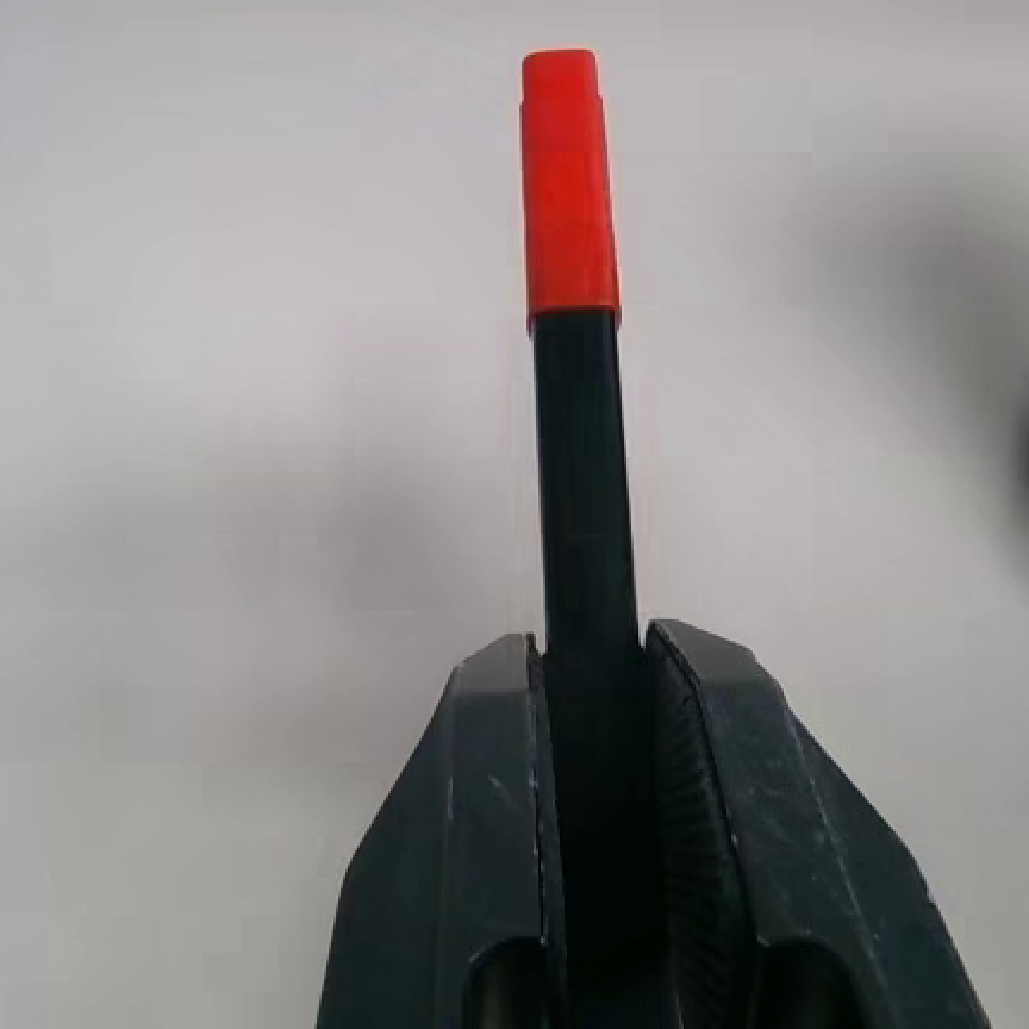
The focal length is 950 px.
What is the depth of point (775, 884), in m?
0.062
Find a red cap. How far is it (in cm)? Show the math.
Location: (560, 182)
Edge pixels: (521, 185), (609, 180)
Span in the image = √((609 − 521)² + (185 − 180)²) = 88 px
True span ≈ 1.1 cm
Distance from the camera = focal length × true span / span in the image = 950 × 1.1 / 88 = 11.9 cm
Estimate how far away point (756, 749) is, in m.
0.071
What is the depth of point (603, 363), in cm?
10.4
